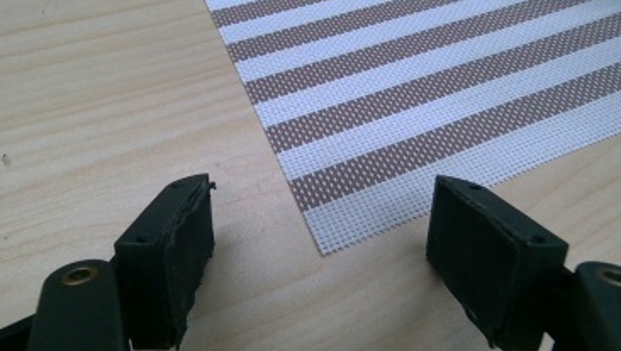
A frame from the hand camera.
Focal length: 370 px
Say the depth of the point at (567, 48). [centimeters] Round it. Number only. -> 16
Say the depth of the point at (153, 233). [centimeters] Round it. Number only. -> 7
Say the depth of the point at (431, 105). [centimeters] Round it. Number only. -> 14
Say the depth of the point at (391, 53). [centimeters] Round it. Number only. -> 15
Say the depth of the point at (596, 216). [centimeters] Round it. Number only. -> 12
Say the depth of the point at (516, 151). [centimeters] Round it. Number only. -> 13
